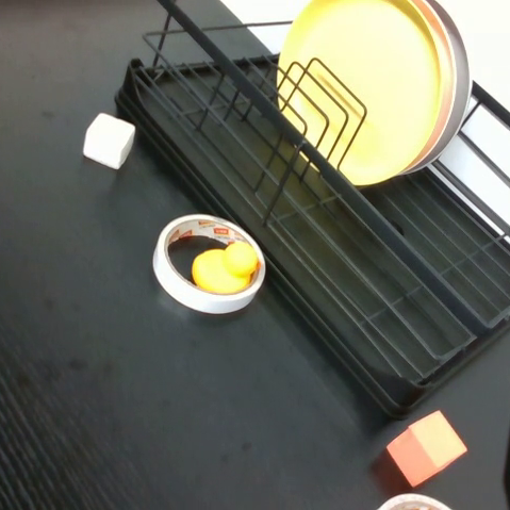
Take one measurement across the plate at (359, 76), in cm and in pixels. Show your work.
Physical size ≈ 17.0 cm
Opposite edges: (279, 92), (441, 92)
Size in pixels = 441 - 279 = 162 px
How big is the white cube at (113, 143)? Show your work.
Physical size ≈ 4.1 cm
Opposite edges: (86, 131), (130, 150)
Size in pixels = √((130 - 86)² + (150 - 131)²) = 48 px
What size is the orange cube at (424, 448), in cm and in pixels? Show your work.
Physical size ≈ 5.3 cm
Opposite edges: (398, 468), (452, 429)
Size in pixels = √((452 - 398)² + (468 - 429)²) = 67 px
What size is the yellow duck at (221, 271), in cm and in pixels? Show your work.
Physical size ≈ 5.5 cm
Opposite edges: (193, 279), (258, 261)
Size in pixels = √((258 - 193)² + (279 - 261)²) = 67 px
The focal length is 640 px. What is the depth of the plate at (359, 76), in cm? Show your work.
Depth = focal length · physical size / size in pixels = 640 · 17.0 / 162 = 67.2 cm
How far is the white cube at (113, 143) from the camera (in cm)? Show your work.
Depth = focal length · physical size / size in pixels = 640 · 4.1 / 48 = 54.7 cm
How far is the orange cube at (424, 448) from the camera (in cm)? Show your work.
Depth = focal length · physical size / size in pixels = 640 · 5.3 / 67 = 50.6 cm
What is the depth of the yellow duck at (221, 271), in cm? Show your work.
Depth = focal length · physical size / size in pixels = 640 · 5.5 / 67 = 52.5 cm
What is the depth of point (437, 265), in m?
0.674
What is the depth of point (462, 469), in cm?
53.9
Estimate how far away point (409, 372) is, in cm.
55.8
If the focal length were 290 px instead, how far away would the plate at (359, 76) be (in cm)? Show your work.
Depth = focal length · physical size / size in pixels = 290 · 17.0 / 162 = 30.4 cm
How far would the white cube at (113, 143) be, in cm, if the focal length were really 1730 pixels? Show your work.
Depth = focal length · physical size / size in pixels = 1730 · 4.1 / 48 = 147.8 cm
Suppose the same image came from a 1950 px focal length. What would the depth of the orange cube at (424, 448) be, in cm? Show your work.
Depth = focal length · physical size / size in pixels = 1950 · 5.3 / 67 = 154.3 cm
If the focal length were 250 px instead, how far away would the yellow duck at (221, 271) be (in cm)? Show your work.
Depth = focal length · physical size / size in pixels = 250 · 5.5 / 67 = 20.5 cm
